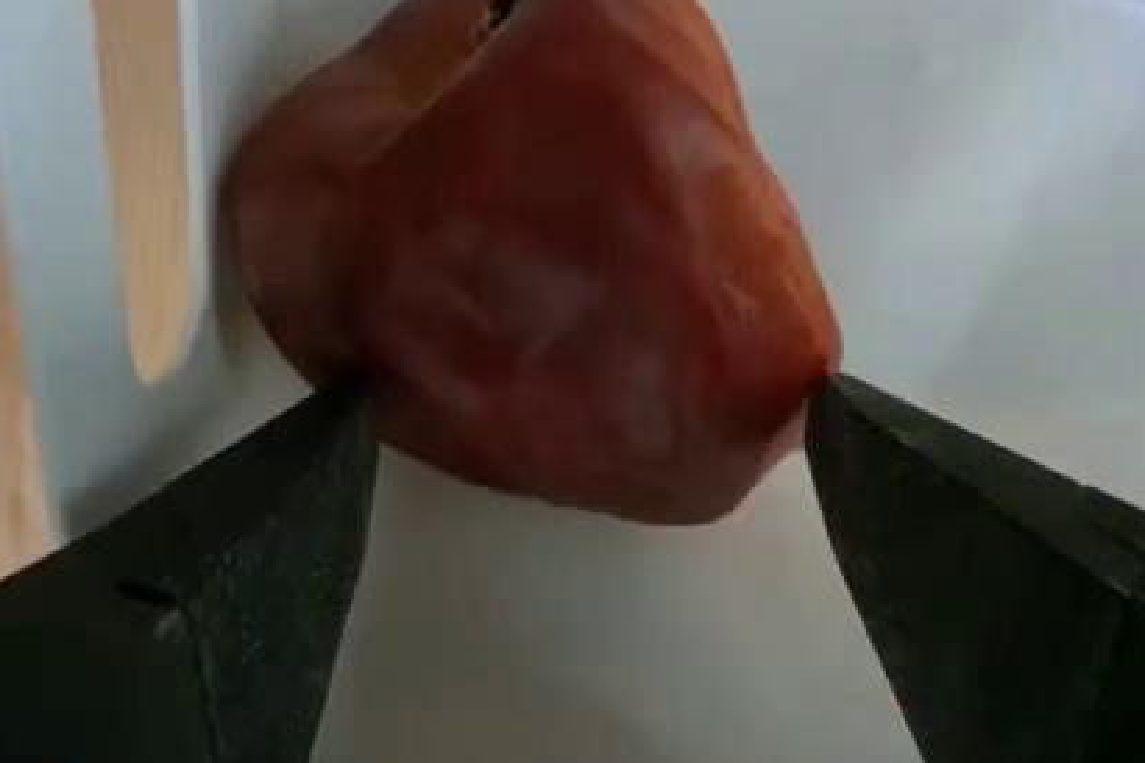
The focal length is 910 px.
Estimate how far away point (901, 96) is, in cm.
15.0
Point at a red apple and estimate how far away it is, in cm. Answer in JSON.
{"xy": [547, 235], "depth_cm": 10.4}
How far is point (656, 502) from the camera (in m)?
0.116
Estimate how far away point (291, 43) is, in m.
0.133
